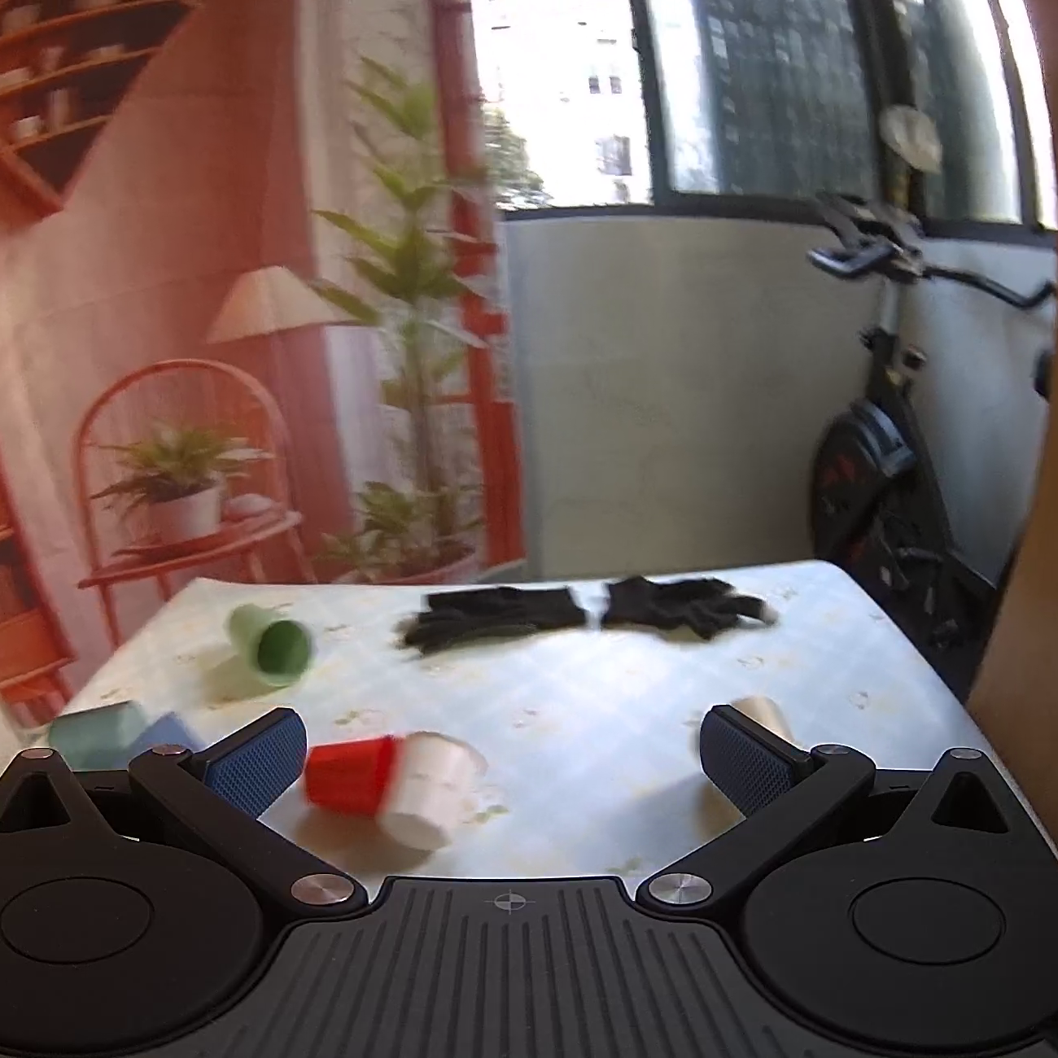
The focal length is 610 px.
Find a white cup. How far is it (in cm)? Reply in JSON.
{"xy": [438, 769], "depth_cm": 39.6}
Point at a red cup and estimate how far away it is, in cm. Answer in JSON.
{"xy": [347, 776], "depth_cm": 39.9}
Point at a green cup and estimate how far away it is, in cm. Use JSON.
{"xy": [275, 644], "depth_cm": 59.3}
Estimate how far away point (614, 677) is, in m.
0.55
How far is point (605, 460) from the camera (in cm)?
158.7
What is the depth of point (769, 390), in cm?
146.6
